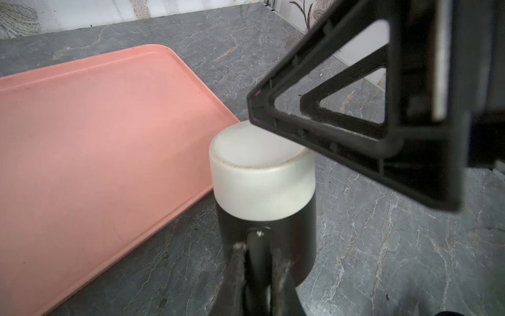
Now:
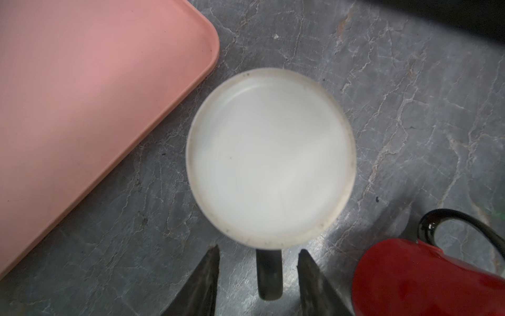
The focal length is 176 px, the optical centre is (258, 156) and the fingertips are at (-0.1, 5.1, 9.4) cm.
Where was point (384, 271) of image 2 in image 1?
out of view
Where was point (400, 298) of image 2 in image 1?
out of view
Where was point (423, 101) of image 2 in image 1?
[405, 208]
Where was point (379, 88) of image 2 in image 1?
[371, 194]
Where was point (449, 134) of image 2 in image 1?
[431, 239]
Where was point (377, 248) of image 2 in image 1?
out of view
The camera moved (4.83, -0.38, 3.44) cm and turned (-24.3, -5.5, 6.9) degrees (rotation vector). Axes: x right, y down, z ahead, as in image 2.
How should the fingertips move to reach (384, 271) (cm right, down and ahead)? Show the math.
In image 1: out of view, so can't triangulate
Depth by eye ≈ 13.9 cm
Right of the camera ≈ 9.9 cm
Down from the camera ≈ 8.5 cm
From the fingertips = (right, down, depth) - fingertips = (9.9, 8.5, 13.9) - (-0.1, 5.1, 9.4) = (10.0, 3.4, 4.5) cm
Between the fingers? no
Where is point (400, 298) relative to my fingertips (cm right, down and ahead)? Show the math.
In image 1: out of view, so can't triangulate
Depth by eye ≈ 11.8 cm
Right of the camera ≈ 9.5 cm
Down from the camera ≈ 8.9 cm
From the fingertips = (right, down, depth) - fingertips = (9.5, 8.9, 11.8) - (-0.1, 5.1, 9.4) = (9.6, 3.8, 2.4) cm
Between the fingers? no
